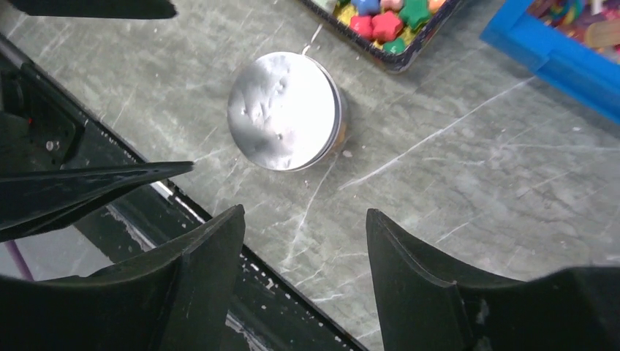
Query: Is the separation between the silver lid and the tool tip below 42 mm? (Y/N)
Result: N
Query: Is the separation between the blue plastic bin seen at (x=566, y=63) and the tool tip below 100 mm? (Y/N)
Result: N
